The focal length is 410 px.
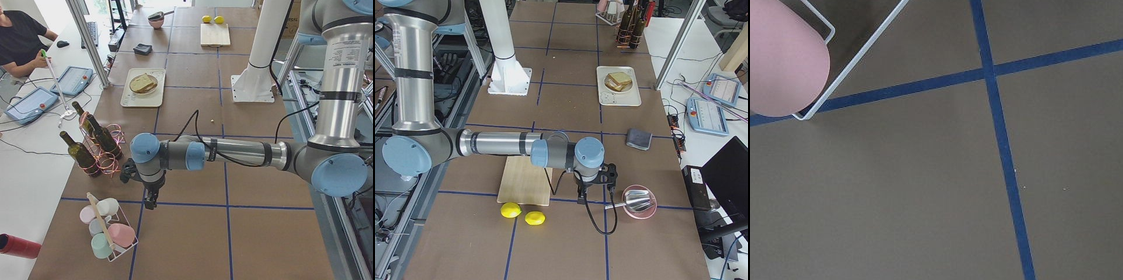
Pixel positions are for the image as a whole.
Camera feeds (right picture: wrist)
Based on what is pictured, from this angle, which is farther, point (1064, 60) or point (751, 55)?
point (1064, 60)

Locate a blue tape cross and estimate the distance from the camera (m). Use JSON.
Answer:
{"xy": [987, 70], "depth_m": 0.359}

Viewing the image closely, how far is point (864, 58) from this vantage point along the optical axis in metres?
0.363

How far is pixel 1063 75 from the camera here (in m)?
0.356

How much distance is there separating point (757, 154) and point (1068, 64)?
291 millimetres

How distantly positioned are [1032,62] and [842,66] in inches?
6.69

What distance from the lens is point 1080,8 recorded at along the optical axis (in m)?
0.350

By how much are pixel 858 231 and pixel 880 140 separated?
0.085 m

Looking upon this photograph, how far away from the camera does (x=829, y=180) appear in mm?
374

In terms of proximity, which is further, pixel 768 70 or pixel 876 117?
pixel 876 117

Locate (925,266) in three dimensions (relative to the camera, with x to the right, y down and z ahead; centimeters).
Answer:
(-1.0, 11.4, 37.6)

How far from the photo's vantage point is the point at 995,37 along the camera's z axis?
0.356m

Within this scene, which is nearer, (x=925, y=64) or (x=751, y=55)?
(x=751, y=55)

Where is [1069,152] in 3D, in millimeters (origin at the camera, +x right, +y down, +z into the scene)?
(117, 11, 361)

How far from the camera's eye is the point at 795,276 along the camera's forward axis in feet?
1.255

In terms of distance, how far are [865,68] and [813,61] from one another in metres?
0.083

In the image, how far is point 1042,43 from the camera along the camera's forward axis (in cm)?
35.4

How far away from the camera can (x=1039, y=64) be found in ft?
1.168
